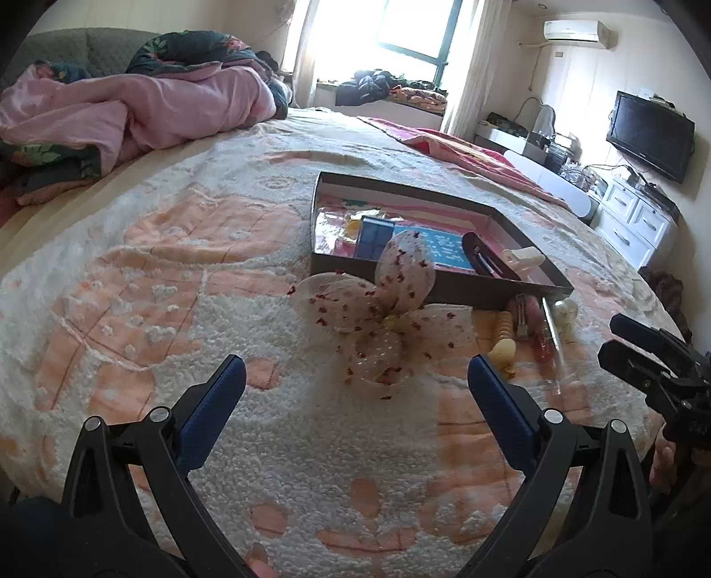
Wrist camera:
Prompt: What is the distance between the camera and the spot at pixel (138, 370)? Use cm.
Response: ~12.9 cm

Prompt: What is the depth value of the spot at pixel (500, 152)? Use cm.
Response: ~222.4 cm

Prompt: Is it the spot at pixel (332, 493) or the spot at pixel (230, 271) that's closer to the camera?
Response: The spot at pixel (332, 493)

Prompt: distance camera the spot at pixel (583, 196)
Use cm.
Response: ~132.2 cm

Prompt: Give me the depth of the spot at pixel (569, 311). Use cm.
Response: ~21.2 cm

